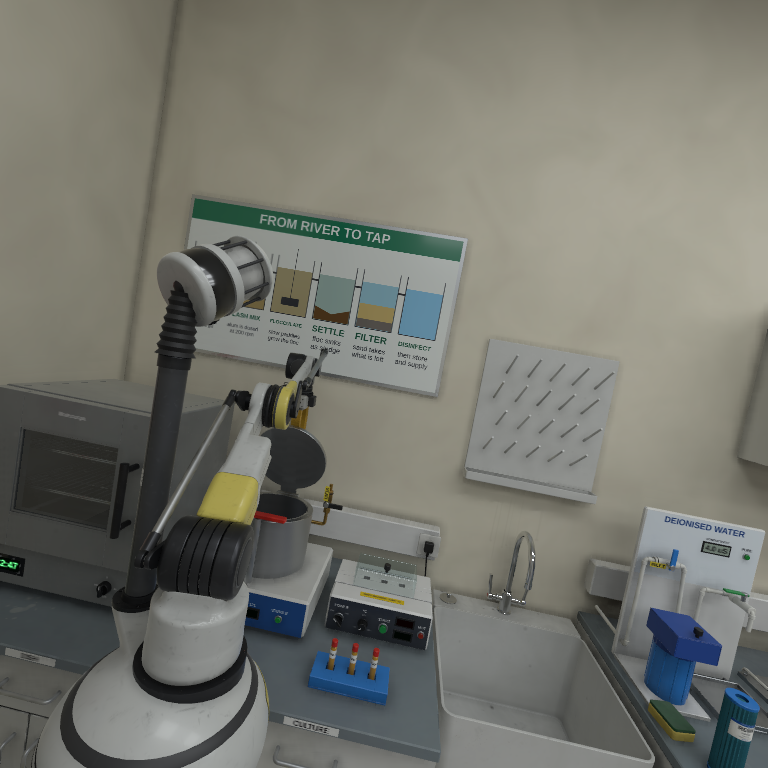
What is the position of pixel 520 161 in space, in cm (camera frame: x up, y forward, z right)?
(85.5, 155.6, 52.4)

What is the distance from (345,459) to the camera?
1662 mm

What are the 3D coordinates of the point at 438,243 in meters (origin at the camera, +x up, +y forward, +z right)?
(0.549, 1.581, 0.213)

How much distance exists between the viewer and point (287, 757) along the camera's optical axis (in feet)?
3.16

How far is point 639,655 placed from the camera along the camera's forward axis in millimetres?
1363

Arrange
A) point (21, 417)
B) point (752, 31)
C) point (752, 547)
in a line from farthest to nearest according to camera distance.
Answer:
point (752, 31)
point (752, 547)
point (21, 417)

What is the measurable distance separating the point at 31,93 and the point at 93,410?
0.91 meters

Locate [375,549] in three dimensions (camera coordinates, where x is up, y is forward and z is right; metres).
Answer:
(-0.683, 1.671, -0.035)

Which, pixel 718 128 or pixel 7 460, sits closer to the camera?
pixel 7 460

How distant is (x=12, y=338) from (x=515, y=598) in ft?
6.34

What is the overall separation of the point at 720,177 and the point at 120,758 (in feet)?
7.42

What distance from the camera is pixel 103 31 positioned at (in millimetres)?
1327

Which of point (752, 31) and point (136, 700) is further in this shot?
point (752, 31)

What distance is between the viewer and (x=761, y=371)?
4.940 ft

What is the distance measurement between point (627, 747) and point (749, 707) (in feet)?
1.22

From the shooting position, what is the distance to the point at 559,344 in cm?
157.7

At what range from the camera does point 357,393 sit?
1.65m

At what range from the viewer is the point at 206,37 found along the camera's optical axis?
5.329 ft

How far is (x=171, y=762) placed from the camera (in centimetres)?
55.4

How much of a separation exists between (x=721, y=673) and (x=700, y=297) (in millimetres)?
1304

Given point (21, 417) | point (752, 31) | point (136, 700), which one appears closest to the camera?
point (136, 700)

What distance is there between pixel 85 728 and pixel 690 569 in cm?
162.9
